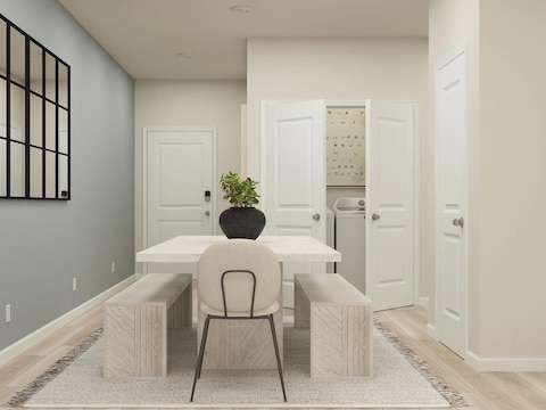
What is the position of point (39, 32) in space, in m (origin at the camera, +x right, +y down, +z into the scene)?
(-1.64, -1.21, 4.16)

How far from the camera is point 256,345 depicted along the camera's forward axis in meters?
3.31

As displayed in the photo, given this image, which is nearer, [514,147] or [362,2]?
[514,147]

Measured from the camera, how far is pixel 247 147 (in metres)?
5.66

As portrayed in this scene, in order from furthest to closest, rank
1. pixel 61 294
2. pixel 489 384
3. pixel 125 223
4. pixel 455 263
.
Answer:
pixel 125 223
pixel 61 294
pixel 455 263
pixel 489 384

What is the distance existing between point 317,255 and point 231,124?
16.0 feet

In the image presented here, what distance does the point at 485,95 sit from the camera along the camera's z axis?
3.41m

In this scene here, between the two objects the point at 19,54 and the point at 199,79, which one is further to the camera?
the point at 199,79

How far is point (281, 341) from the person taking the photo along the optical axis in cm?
332

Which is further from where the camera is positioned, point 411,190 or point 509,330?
point 411,190

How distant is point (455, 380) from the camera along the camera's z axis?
3171mm

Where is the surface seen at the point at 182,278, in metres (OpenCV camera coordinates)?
(-0.62, 0.50, 4.08)

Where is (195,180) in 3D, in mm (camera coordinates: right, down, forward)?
(-996, -312, 7622)

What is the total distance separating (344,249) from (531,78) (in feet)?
8.90

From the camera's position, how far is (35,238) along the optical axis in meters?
4.05

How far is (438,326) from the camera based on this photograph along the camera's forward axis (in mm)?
4107

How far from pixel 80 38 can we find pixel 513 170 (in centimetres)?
373

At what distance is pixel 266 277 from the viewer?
2725 millimetres

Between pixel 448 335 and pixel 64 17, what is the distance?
3.75 m

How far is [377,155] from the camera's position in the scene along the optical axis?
534cm

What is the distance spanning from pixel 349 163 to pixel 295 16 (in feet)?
6.96

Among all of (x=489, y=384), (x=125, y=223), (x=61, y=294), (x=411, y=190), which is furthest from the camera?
(x=125, y=223)

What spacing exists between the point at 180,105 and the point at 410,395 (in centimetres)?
550
